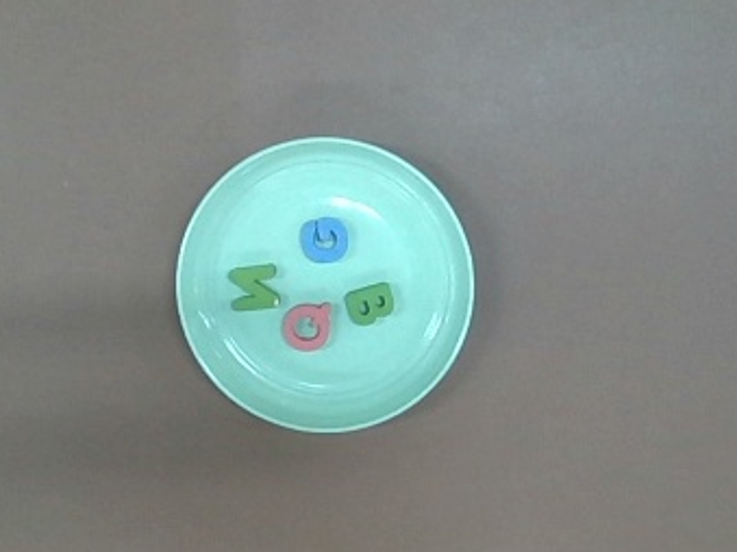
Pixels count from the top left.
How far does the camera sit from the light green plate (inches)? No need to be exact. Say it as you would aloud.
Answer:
twenty-three inches
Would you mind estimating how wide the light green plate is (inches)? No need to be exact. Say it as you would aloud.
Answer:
eight inches
